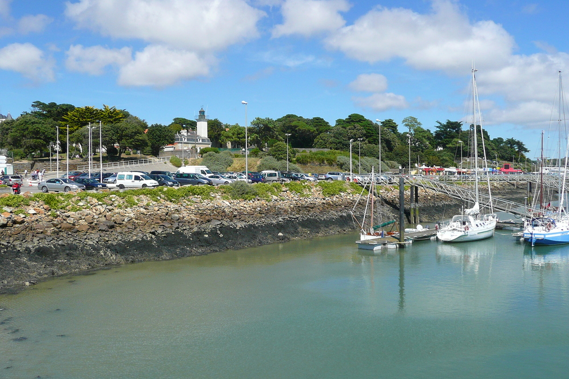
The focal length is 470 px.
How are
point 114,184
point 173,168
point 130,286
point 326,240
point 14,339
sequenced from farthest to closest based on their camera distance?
1. point 173,168
2. point 114,184
3. point 326,240
4. point 130,286
5. point 14,339

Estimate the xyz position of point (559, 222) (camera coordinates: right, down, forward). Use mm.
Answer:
(21367, 2585, 36426)

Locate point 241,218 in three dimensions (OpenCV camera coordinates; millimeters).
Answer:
(-3389, 2244, 37054)

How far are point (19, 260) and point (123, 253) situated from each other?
5.53m

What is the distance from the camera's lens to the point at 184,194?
37.4 m

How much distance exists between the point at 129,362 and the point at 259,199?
2602cm

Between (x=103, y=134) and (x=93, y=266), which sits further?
(x=103, y=134)

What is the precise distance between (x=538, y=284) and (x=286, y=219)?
1965 centimetres

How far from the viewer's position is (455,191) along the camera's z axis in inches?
2023

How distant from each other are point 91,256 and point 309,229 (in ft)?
58.7

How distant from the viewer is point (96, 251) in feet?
89.9

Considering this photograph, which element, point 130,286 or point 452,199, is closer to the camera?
point 130,286

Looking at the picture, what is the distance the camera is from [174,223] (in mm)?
32841

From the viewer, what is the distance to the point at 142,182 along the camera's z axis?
4413 centimetres

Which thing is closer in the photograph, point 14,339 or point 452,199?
point 14,339

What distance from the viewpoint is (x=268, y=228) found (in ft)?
121

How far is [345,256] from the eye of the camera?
3158 centimetres

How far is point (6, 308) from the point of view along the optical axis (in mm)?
19691

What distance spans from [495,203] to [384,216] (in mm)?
12199

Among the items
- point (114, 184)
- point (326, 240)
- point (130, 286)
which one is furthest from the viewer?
point (114, 184)

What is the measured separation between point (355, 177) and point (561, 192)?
2245 centimetres

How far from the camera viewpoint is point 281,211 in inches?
1596

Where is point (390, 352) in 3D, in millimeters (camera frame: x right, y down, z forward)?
(3670, 5643, 16251)
